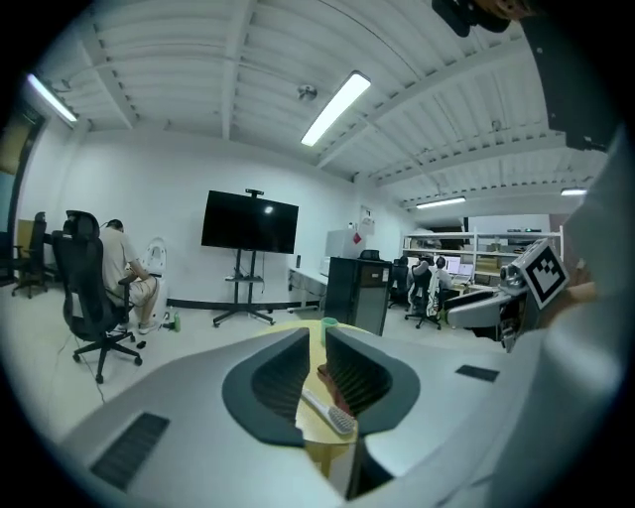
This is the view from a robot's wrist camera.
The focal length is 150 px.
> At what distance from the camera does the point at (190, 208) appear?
Somewhere near 252.7 centimeters.
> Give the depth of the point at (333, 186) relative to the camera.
About 435.9 centimeters from the camera.
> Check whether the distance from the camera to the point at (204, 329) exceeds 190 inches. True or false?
False.
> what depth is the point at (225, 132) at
Around 250.9 centimeters.
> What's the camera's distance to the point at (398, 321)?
Maybe 355.8 centimeters.
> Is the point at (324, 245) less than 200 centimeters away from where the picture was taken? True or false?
False.
